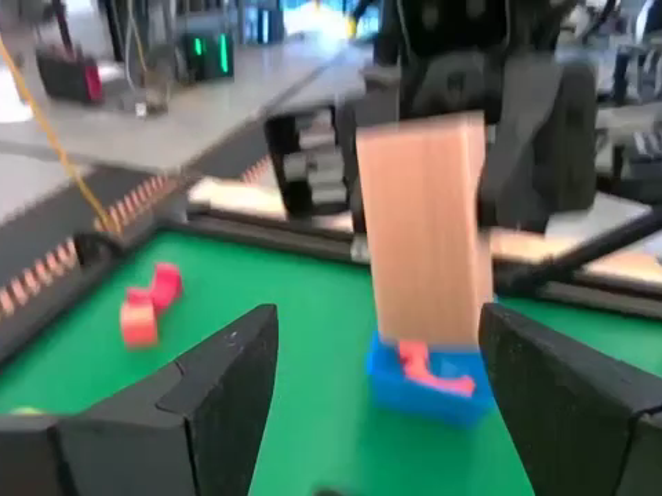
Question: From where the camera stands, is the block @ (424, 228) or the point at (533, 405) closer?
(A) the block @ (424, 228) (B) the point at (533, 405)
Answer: B

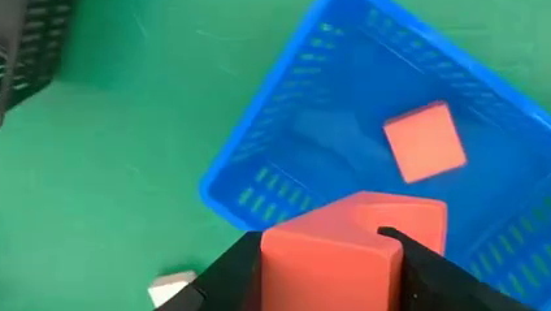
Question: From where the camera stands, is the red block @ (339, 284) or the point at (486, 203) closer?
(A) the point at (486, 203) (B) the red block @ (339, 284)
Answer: B

